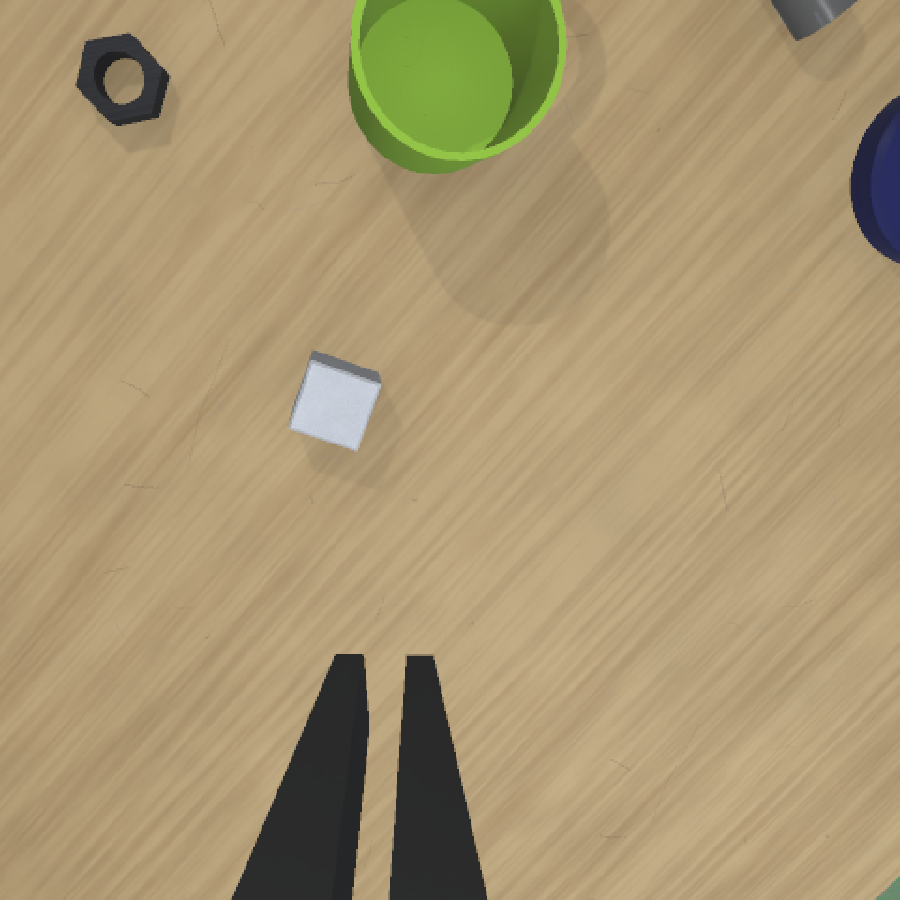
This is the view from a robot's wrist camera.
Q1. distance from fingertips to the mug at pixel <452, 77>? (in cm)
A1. 33.6

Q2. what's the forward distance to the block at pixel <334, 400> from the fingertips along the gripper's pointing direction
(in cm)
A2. 25.0

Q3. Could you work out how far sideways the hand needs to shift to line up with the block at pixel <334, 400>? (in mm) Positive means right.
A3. -46

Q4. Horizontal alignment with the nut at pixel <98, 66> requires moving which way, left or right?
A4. left

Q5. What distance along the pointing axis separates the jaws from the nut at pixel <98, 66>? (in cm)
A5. 30.9

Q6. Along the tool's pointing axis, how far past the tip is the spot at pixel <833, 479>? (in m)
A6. 0.295

